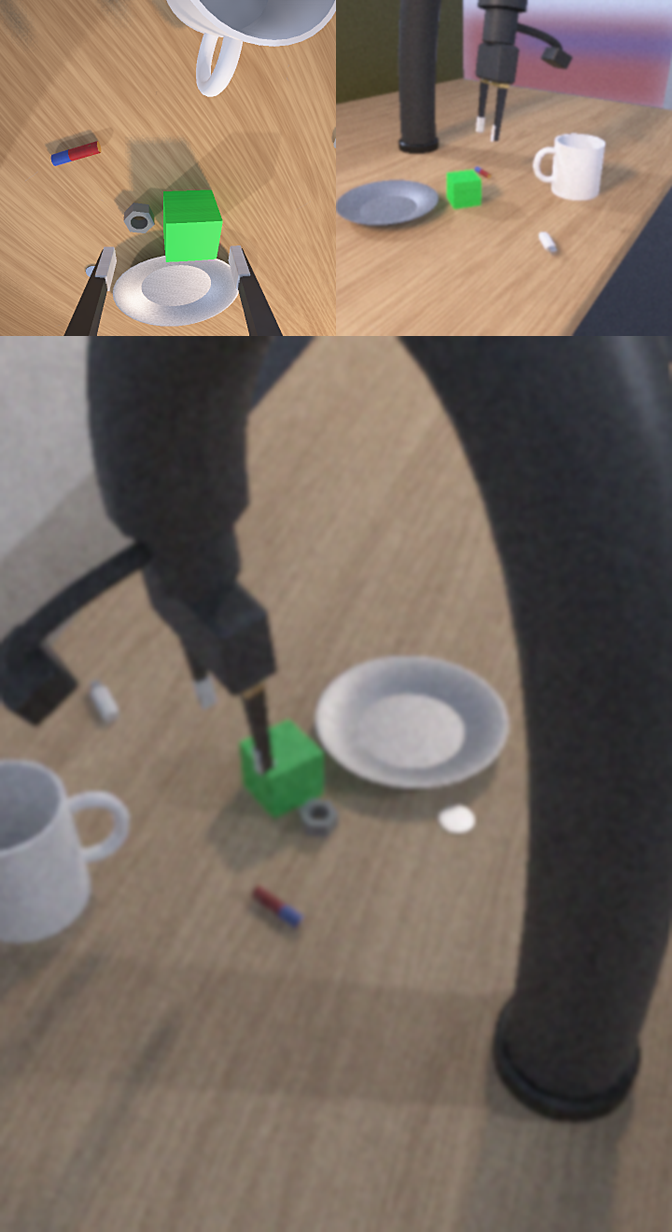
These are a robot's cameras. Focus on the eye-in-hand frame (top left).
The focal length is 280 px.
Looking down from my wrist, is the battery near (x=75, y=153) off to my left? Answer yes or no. yes
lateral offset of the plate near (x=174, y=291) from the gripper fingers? right by 5 mm
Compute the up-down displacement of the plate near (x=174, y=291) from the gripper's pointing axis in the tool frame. down by 162 mm
